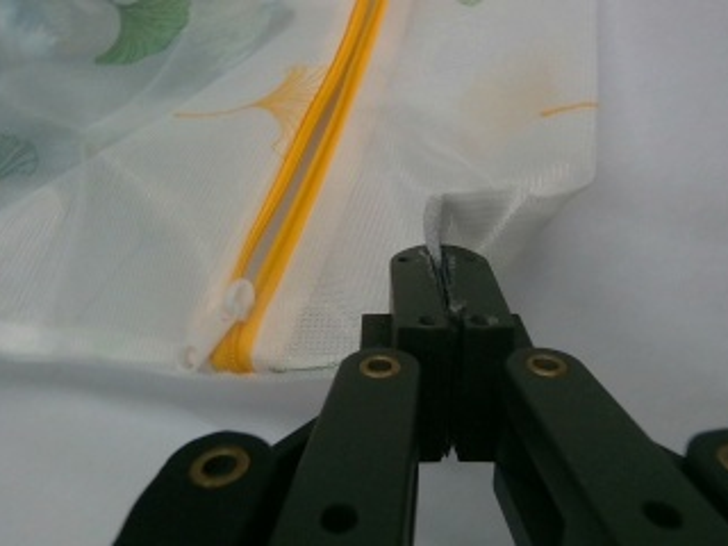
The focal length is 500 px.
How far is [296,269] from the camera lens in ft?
0.53

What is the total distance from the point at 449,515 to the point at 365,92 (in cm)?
14.7

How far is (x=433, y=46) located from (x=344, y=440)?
0.18m

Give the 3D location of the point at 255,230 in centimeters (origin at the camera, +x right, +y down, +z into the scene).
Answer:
(-3.6, -1.4, 17.1)

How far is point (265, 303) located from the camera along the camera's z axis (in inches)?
6.13

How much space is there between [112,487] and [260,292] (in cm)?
6.5

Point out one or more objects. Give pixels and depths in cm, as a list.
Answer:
- orange zipper (301,171): 17.8 cm

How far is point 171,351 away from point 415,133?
0.357 feet

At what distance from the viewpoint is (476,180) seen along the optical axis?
0.518ft

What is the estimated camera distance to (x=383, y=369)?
72 mm

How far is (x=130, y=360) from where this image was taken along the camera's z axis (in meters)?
0.16

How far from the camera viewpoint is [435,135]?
0.17 meters

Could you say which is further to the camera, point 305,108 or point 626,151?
point 305,108

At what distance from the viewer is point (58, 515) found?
14.2 cm

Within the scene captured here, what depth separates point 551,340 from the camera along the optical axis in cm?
12.6

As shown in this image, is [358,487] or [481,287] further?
[481,287]

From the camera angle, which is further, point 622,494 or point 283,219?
point 283,219

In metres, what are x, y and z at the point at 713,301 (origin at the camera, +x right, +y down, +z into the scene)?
(0.089, 0.007, 0.119)
